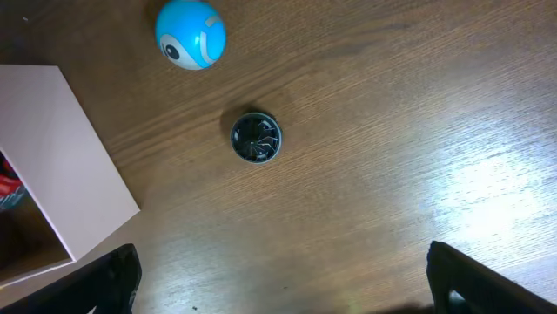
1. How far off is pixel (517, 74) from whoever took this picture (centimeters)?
26.2 centimeters from the camera.
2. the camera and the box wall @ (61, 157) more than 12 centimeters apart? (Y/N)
Y.
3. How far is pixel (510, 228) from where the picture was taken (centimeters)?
That's 30.5 centimeters.
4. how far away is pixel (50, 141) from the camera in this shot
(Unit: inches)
Around 10.3 inches.
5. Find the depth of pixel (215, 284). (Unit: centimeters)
It's 36.9 centimeters away.
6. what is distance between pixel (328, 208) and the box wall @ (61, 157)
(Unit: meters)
Looks like 0.276 meters.
